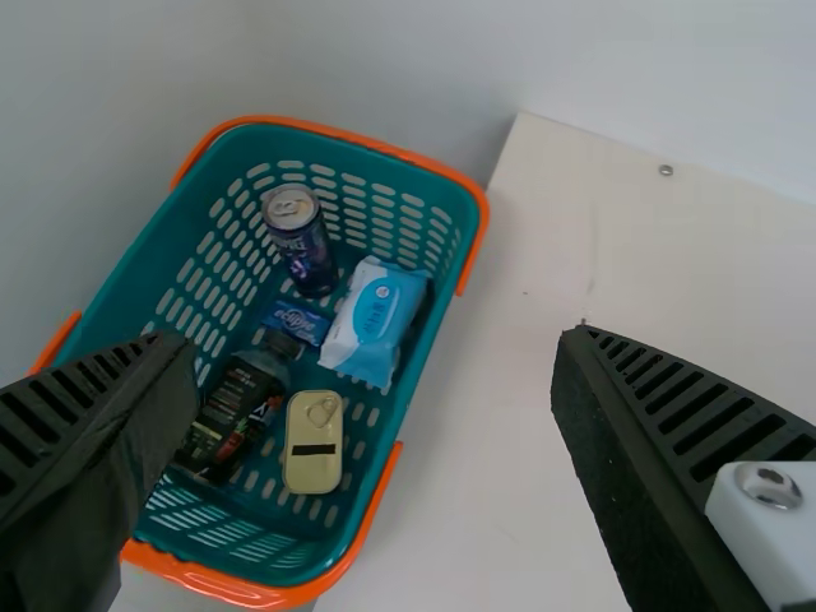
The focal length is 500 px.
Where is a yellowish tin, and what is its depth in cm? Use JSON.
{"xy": [315, 441], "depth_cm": 49.1}
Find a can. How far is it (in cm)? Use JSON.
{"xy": [302, 244], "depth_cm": 49.1}
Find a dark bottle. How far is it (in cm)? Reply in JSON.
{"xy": [239, 406], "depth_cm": 48.6}
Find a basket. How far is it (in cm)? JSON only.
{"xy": [440, 196], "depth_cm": 48.2}
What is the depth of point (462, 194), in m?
0.454
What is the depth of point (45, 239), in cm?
49.0
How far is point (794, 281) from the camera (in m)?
0.476
